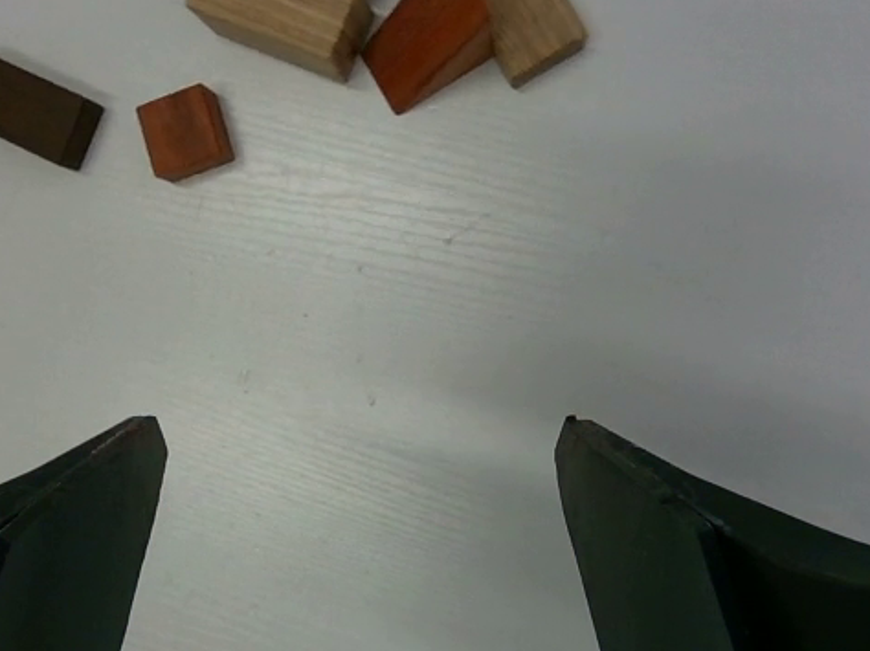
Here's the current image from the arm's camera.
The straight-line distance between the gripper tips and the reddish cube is 0.174 m.
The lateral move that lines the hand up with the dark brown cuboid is 0.135 m to the left.
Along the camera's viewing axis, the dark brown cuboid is 0.290 m out.
